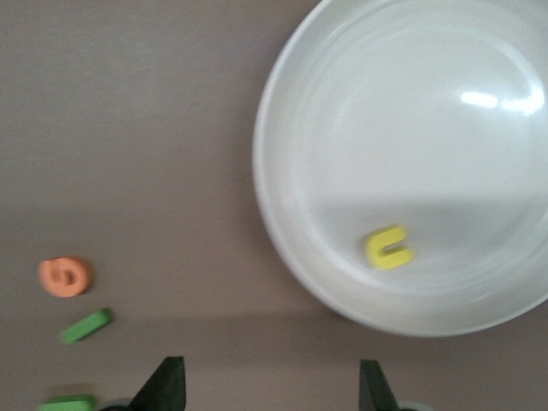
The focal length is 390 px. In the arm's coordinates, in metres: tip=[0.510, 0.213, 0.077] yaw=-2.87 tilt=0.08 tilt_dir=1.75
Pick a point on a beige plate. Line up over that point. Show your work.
Beige plate: pixel (278, 122)
Going straight down, the gripper lands at: (282, 303)
Offset right in the picture ≈ 0.001 m
Offset up in the picture ≈ 0.108 m
Picture right, in the arm's axes = (cos(yaw), sin(yaw)) = (cos(-2.87), sin(-2.87)) = (-0.963, -0.268)
Picture up, in the arm's axes = (-sin(yaw), cos(yaw)) = (0.268, -0.963)
Move = offset right · picture right + offset up · picture up = 0.001 · (-0.963, -0.268) + 0.108 · (0.268, -0.963) = (0.028, -0.104) m
Target = tip + move = (0.510, 0.213) + (0.028, -0.104) = (0.538, 0.109) m
Length of the move = √(0.028² + (-0.104)²) = 0.108 m
Lined up already (within 0.02 m)? 0.108 ≥ 0.02, so no
